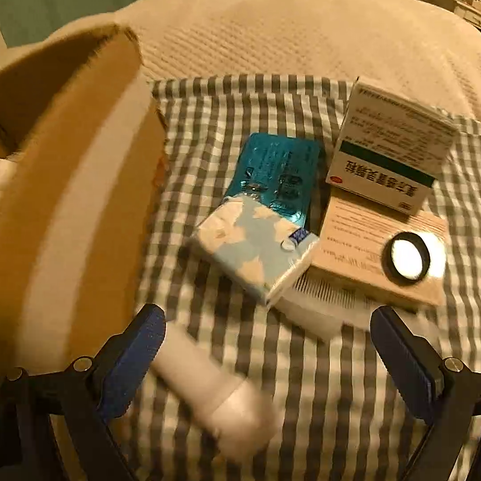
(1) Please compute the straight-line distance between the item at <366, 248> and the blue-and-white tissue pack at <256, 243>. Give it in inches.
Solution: That's roughly 3.0 inches.
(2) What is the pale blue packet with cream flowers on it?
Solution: It looks like a small pack of tissues.
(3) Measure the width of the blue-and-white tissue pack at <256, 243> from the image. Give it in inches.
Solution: Looks like 2.0 inches.
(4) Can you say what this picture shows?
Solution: A gripper's two dark fingers reach over a checked cloth holding a few small boxes, packets, a comb and other small items, with a cardboard box on the left.
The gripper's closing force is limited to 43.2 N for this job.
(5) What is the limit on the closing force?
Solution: The closing force is limited to 43.2 N.
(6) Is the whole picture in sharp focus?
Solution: No, the picture is rather soft, and parts of it, such as the lower left, are clearly blurred.
